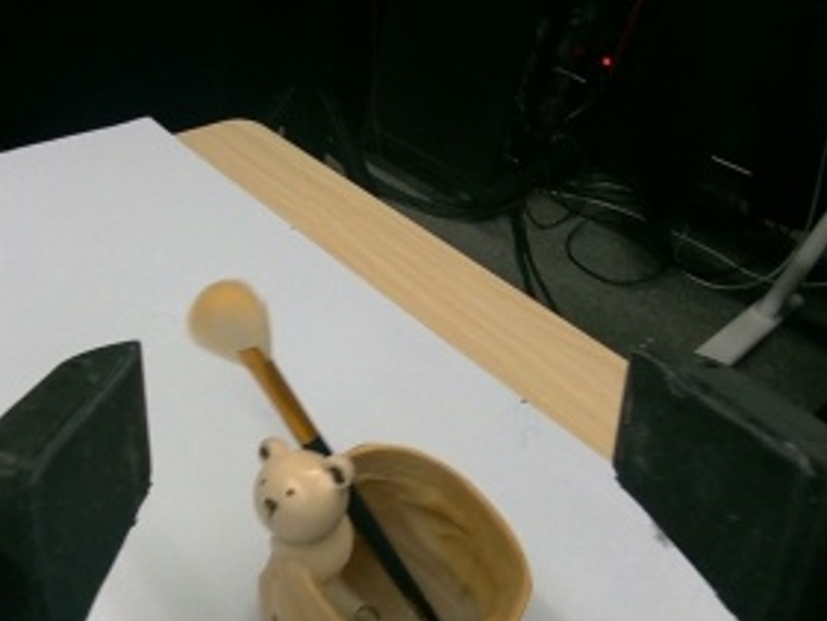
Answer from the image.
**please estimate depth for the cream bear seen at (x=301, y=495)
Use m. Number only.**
0.175

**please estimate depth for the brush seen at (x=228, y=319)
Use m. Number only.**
0.181

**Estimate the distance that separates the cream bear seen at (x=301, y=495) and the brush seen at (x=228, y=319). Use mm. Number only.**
53

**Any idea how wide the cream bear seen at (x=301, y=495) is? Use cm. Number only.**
2.5

